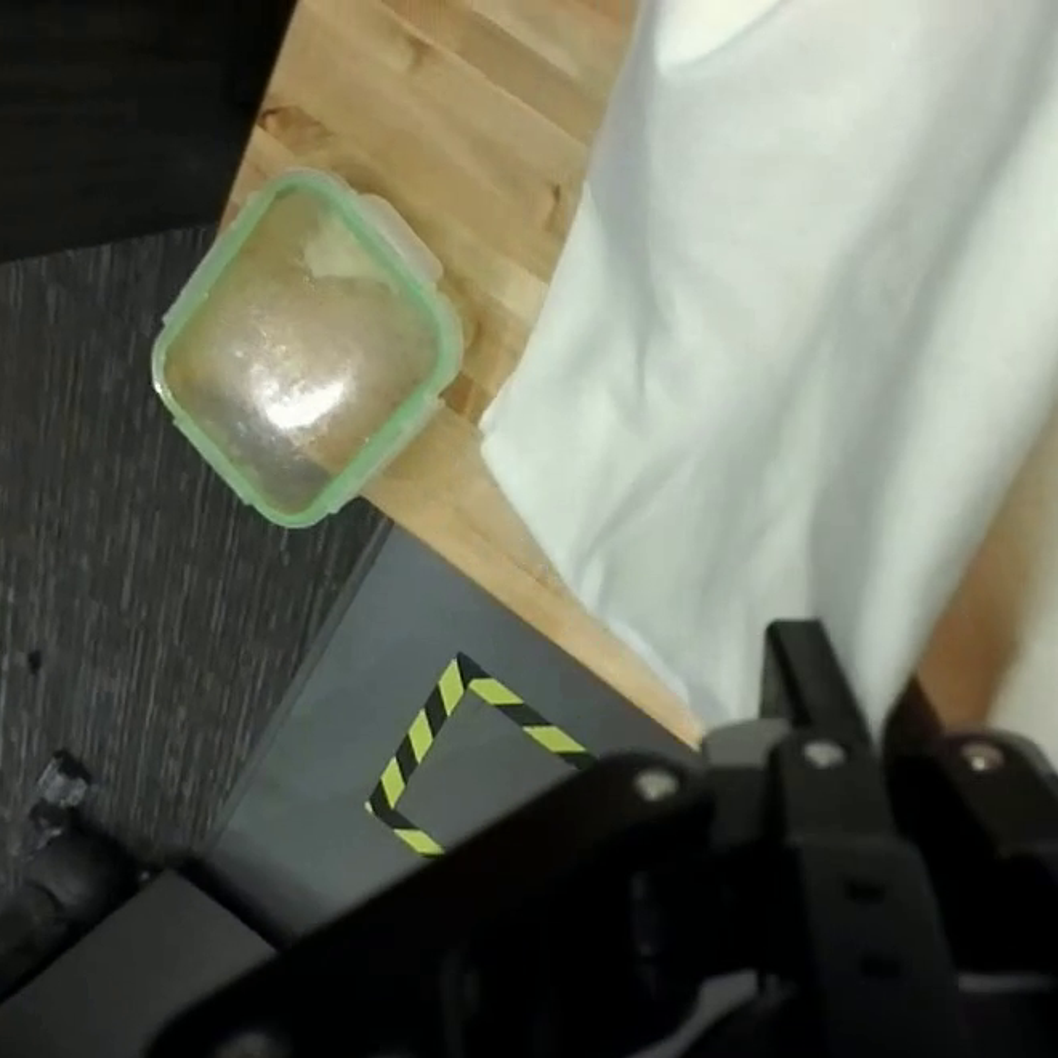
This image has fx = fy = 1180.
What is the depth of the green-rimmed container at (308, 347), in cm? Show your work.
True size ≈ 16.1 cm
Edges: (212, 247), (408, 443)
Apparent size = √((408 - 212)² + (443 - 247)²) = 277 px
Depth = focal length × true size / apparent size = 1180 × 16.1 / 277 = 68.6 cm
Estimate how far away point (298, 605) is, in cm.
223.6
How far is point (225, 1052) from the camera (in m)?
0.083
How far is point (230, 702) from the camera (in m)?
2.408
